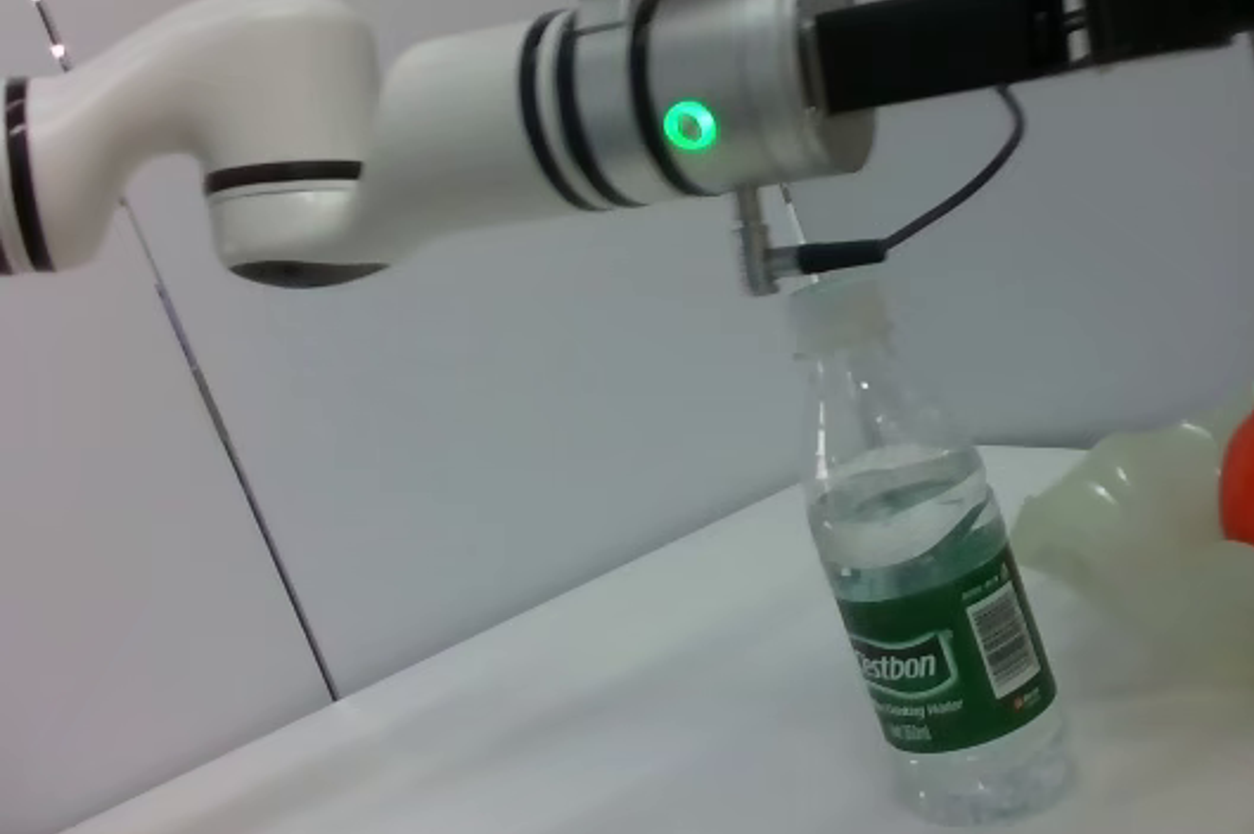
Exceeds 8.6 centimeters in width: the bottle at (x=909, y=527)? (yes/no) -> No.
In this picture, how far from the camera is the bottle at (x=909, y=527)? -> 44.2 centimeters.
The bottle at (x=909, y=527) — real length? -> 17.8 centimeters.
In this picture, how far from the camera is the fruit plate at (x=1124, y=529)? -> 57.8 centimeters.
